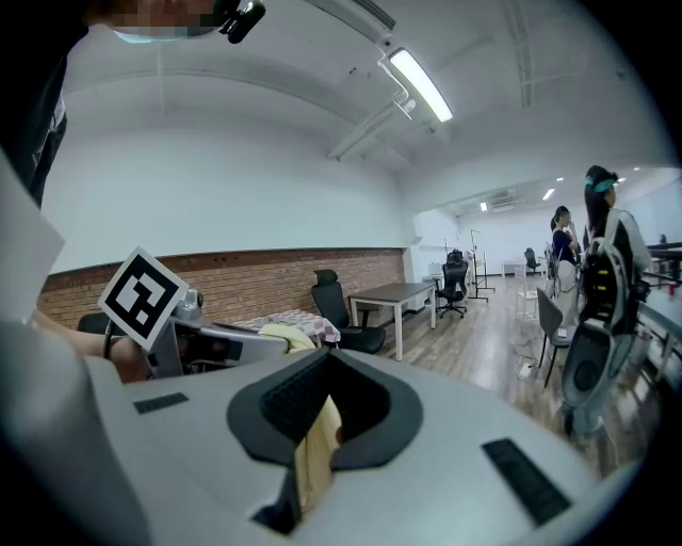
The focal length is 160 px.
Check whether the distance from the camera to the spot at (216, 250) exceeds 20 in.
Yes

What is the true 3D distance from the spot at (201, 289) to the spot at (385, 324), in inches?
106.4 in

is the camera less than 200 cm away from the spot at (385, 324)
No

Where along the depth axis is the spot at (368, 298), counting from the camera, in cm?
194.2 cm

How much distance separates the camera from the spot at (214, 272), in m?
1.289 m

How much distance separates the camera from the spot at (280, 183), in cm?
155.7 cm

